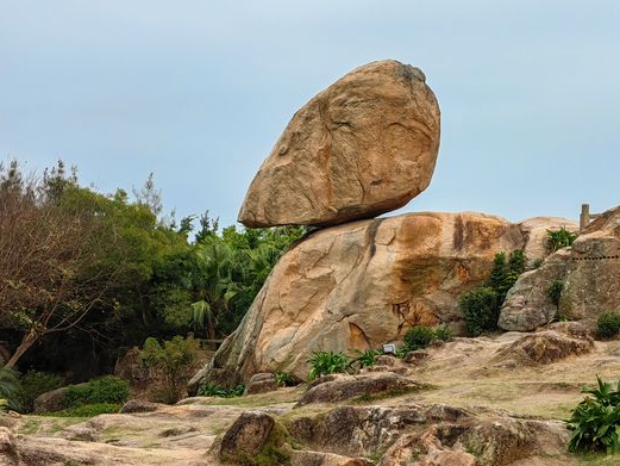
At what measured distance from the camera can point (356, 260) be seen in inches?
1364

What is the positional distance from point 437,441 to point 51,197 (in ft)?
118

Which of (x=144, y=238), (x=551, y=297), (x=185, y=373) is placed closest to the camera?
(x=551, y=297)

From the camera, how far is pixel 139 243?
4639 cm

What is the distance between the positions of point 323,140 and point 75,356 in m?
19.9

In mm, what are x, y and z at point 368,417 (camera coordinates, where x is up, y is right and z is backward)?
(-2890, 913, -16966)

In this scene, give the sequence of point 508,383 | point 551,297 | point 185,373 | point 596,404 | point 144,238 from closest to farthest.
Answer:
point 596,404 → point 508,383 → point 551,297 → point 185,373 → point 144,238

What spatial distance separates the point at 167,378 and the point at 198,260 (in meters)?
9.94

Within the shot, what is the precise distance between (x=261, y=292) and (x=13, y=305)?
975cm

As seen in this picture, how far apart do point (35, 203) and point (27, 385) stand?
7275 mm

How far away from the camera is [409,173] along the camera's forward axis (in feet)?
116

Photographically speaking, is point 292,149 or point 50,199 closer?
point 292,149

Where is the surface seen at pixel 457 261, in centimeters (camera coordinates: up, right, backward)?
(-90, 463, -3398)

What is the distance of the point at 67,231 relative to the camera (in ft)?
136

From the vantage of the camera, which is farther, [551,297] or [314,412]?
[551,297]

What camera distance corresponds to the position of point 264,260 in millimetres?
48025

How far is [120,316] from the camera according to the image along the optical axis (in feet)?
151

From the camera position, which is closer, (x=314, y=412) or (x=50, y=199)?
(x=314, y=412)

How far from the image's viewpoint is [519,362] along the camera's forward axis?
24789mm

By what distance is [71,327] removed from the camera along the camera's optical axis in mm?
46672

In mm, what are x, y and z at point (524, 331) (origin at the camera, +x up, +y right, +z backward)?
(-2880, 6245, -31490)

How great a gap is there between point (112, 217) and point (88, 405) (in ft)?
46.0

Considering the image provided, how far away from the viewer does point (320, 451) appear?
16.9 metres
